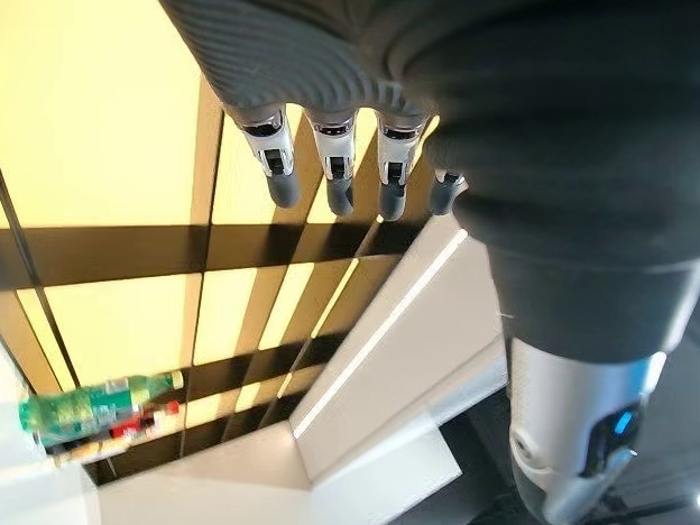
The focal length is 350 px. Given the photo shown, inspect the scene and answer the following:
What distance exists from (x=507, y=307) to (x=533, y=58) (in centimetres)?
4.5

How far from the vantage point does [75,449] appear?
2.007 ft

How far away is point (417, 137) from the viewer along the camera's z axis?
0.14 meters

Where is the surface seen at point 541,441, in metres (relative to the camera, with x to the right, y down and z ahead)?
(0.044, 0.041, 0.078)

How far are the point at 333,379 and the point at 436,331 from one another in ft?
1.57

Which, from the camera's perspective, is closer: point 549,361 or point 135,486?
point 549,361

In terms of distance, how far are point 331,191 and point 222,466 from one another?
4.408 ft

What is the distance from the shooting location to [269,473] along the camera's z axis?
1.24 m

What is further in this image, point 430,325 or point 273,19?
point 430,325

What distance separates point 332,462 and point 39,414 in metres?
0.86

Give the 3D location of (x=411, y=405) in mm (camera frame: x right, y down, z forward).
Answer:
(146, 341, 822)

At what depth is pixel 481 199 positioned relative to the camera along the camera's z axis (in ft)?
0.21

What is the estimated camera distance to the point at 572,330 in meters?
0.06

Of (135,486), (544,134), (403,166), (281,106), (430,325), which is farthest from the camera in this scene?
(135,486)

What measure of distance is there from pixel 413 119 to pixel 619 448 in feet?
0.32

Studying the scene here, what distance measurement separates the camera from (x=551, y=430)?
7.5 cm

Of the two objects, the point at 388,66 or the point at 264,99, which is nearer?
the point at 388,66

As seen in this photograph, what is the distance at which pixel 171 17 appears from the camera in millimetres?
72

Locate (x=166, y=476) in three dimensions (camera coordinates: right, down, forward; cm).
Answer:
(-60.0, 70.0, 113.8)

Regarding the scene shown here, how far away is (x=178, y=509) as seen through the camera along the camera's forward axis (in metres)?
1.09

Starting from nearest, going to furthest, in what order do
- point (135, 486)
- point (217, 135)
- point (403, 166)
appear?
point (403, 166) < point (217, 135) < point (135, 486)

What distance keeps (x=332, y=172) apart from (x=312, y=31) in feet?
0.31

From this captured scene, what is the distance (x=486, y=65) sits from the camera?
0.169 ft
